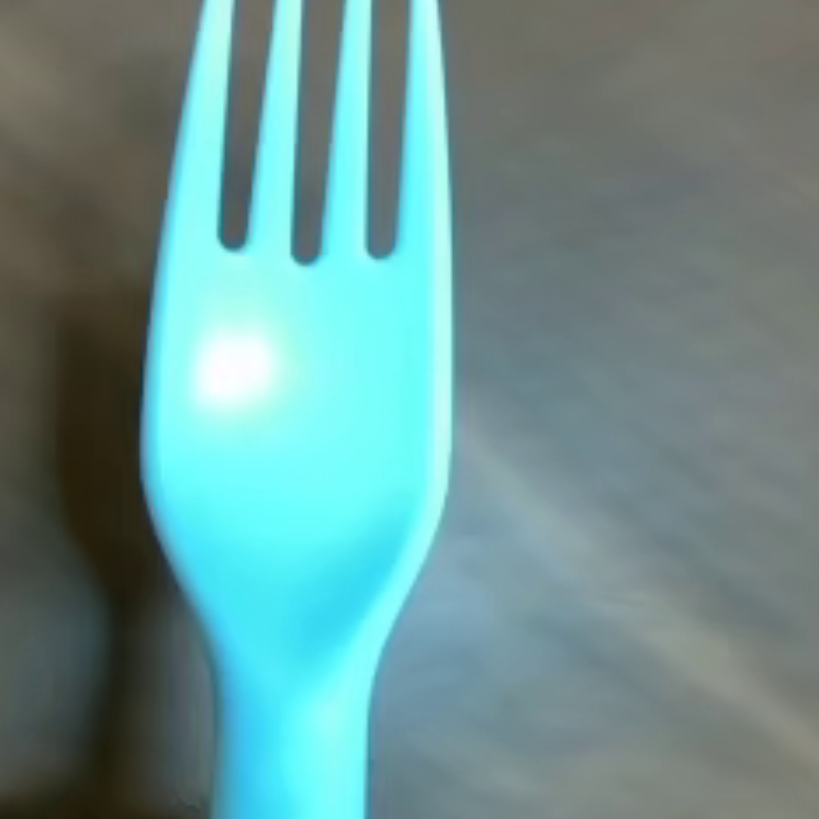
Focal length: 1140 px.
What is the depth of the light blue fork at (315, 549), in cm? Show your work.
Real span ≈ 2.0 cm
Edges: (166, 549), (425, 549)
Apparent span = 425 - 166 = 259 px
Depth = focal length · real span / apparent span = 1140 · 2.0 / 259 = 8.8 cm
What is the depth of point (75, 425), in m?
0.12
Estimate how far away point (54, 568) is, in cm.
11.7
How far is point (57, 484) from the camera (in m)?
0.12
